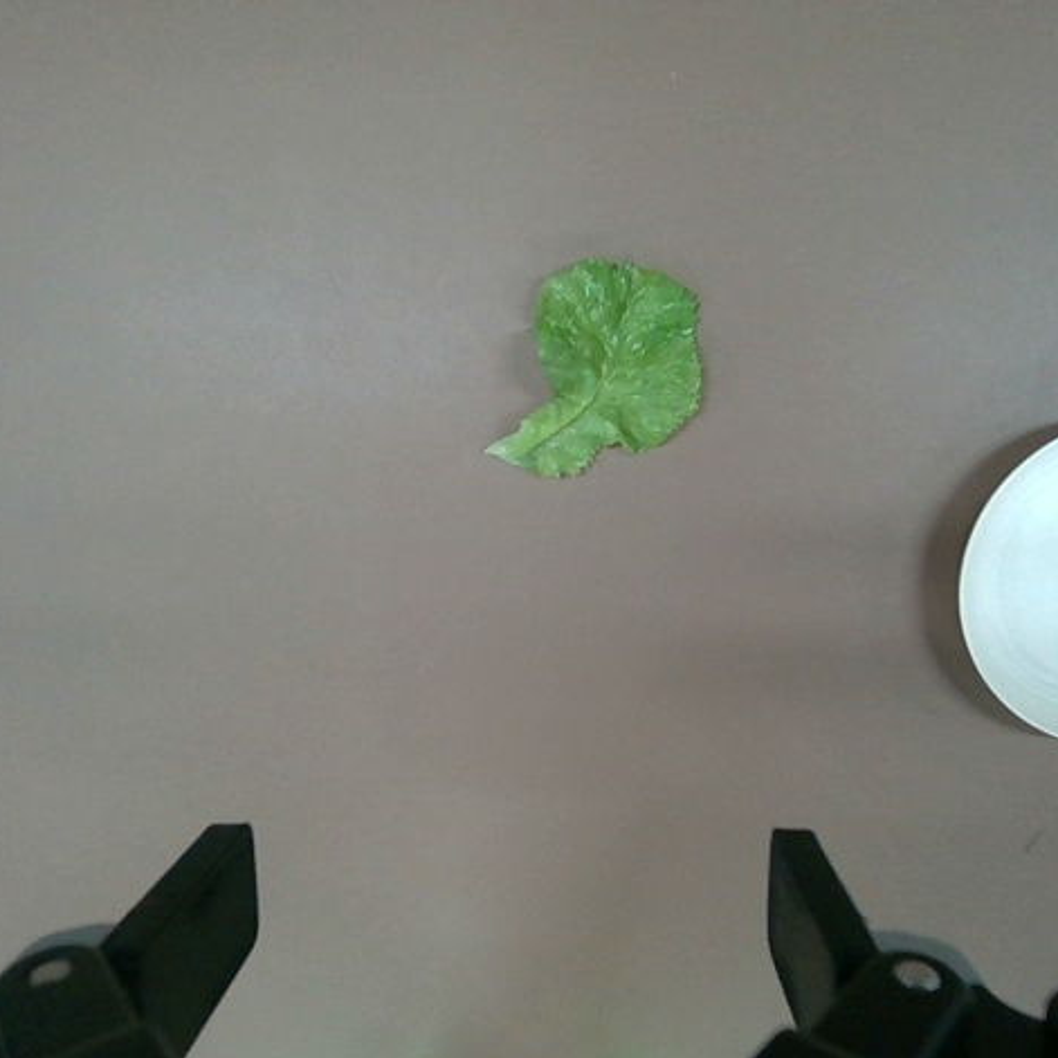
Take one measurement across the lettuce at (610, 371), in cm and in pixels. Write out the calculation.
Physical size ~ 14.3 cm
Endpoints: (576, 473), (645, 269)
Apparent size = sqrt((645 - 576)**2 + (473 - 269)**2) = 215 px
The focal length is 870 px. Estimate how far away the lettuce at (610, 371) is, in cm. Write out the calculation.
Depth = focal length * physical size / apparent size = 870 * 14.3 / 215 = 57.9 cm
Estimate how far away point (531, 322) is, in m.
0.592
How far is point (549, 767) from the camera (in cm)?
64.0
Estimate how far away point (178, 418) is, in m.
0.612
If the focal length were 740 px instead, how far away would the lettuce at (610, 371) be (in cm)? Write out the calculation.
Depth = focal length * physical size / apparent size = 740 * 14.3 / 215 = 49.2 cm
